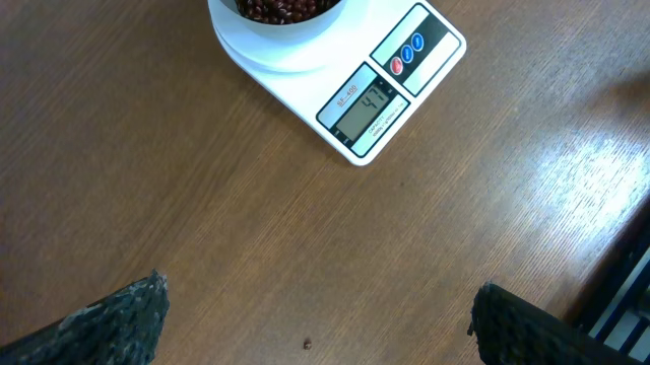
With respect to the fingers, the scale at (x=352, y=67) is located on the right.
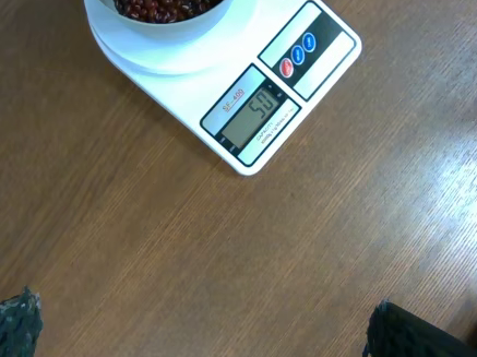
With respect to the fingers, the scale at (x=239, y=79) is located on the right.
